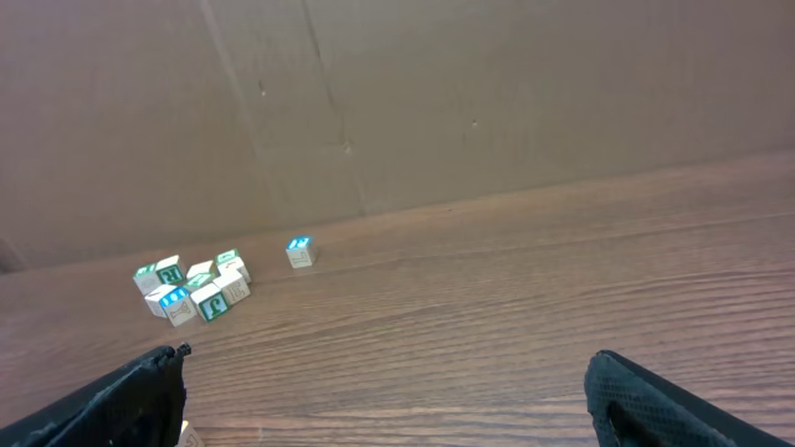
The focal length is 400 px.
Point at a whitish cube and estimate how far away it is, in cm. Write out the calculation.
Pixel: (230, 281)
Edge pixels: (224, 273), (241, 299)
Size in pixels = sqrt((241 - 224)^2 + (299 - 273)^2) = 31 px
Actual size ≈ 3.9 cm
Depth = focal length * actual size / size in pixels = 400 * 3.9 / 31 = 50.3 cm
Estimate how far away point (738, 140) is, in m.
0.536
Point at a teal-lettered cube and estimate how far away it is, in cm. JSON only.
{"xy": [169, 268], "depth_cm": 58.2}
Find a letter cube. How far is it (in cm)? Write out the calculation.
Pixel: (302, 255)
Edge pixels: (296, 237), (305, 266)
Size in pixels = sqrt((305 - 296)^2 + (266 - 237)^2) = 30 px
Actual size ≈ 4.0 cm
Depth = focal length * actual size / size in pixels = 400 * 4.0 / 30 = 53.3 cm
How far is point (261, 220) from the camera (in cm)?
69.5
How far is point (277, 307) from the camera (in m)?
0.474
